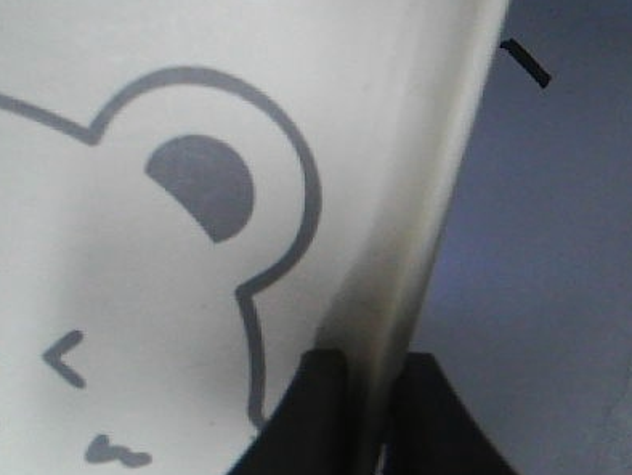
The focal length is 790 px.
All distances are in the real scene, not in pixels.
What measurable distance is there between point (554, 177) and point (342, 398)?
38.91 inches

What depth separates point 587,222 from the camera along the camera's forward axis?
1033 mm

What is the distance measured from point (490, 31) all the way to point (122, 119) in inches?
2.27

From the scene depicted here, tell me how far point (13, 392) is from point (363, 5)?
0.09 meters

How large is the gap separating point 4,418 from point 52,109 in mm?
55

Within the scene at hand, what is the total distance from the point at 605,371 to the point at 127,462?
3.302 feet

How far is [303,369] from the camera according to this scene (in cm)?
10.9

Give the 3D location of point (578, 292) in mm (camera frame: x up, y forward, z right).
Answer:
(-74, 1043, 349)

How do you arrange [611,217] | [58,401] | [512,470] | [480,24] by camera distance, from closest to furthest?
[512,470] → [480,24] → [58,401] → [611,217]

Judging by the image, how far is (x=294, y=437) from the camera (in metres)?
0.09

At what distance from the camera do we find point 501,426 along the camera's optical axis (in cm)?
106.8

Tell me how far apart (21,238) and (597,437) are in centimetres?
105.1

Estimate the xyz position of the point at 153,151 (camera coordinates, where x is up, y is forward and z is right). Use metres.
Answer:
(0.013, 0.125, -0.025)

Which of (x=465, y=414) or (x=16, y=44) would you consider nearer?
(x=465, y=414)

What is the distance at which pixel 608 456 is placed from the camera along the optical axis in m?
1.06

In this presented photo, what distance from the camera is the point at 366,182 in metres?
0.12

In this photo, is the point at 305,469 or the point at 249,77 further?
the point at 249,77

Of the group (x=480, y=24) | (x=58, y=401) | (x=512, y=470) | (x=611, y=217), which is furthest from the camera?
(x=611, y=217)

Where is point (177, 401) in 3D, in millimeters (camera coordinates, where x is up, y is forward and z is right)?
(-28, 137, -23)

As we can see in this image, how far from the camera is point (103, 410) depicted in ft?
0.46

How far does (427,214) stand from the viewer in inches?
4.84

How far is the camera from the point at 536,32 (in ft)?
3.31

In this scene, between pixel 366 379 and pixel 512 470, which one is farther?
pixel 366 379
